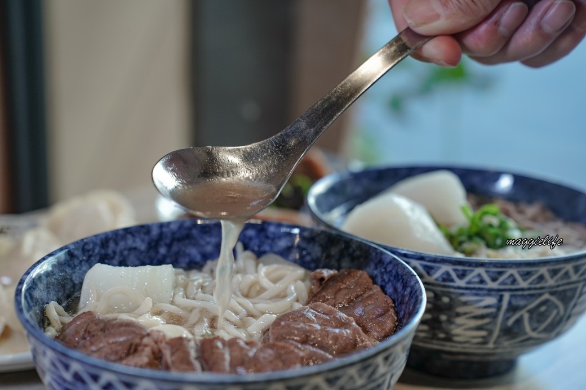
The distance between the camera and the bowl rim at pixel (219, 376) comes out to 311 millimetres.
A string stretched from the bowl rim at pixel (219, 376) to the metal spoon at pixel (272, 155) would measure 135 millimetres.
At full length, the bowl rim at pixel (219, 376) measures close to 136 millimetres.
